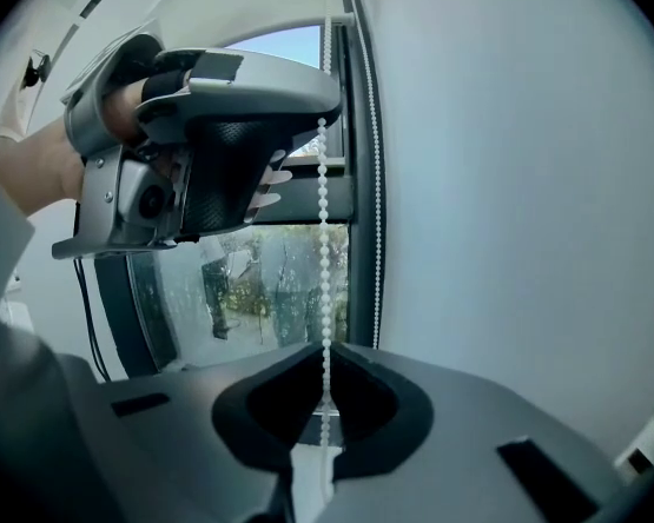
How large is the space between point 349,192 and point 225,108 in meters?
0.217

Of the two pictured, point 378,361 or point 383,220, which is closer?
point 378,361

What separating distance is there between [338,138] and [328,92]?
18.6 centimetres

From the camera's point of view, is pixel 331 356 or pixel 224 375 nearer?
pixel 224 375

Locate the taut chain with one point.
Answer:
(323, 242)

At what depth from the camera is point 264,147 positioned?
0.282 feet

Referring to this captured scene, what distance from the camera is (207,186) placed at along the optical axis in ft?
0.286

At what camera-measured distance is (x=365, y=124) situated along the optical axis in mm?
190

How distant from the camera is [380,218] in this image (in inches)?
8.26

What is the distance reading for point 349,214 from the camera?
10.46 inches

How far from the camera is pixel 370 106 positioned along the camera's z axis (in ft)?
0.607

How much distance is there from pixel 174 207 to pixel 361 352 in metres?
0.136

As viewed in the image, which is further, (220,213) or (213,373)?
(220,213)

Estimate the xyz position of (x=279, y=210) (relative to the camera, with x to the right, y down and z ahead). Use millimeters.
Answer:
(-75, -81, 271)

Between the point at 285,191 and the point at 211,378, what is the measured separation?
261mm

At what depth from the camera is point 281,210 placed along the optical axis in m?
0.271

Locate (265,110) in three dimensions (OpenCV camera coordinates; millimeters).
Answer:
(-29, -72, 67)

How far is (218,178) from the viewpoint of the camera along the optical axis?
8.7 centimetres
